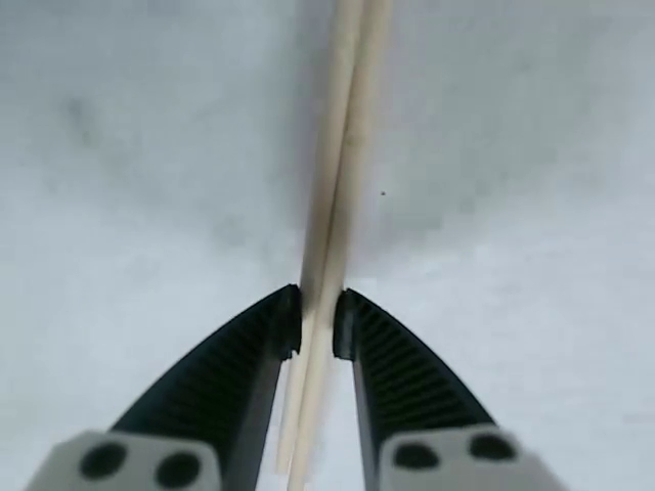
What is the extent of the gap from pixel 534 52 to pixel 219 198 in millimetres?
95

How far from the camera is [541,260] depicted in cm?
13.9

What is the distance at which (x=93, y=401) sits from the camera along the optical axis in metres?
0.20

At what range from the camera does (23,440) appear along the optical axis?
0.704 feet

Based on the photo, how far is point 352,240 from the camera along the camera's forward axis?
144 mm

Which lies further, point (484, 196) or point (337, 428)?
point (337, 428)

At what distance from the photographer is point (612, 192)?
12.8 centimetres

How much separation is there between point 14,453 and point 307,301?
18.3cm

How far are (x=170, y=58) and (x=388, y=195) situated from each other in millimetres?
70

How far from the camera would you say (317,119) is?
12.7cm

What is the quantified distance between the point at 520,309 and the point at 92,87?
5.67 inches

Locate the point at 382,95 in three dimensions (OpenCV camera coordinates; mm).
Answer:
(12, -40, 123)

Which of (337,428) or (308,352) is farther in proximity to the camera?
(337,428)

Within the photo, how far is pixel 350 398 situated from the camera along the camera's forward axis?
0.18 metres

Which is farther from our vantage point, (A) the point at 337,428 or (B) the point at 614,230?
(A) the point at 337,428

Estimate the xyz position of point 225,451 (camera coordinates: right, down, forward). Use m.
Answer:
(-0.020, 0.036, 0.082)

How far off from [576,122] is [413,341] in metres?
0.07

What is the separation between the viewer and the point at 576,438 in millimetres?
170

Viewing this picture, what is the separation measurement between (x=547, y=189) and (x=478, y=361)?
6.4cm

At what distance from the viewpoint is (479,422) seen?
85 mm

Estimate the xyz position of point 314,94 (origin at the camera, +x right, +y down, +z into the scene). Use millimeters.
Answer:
(-6, -40, 124)
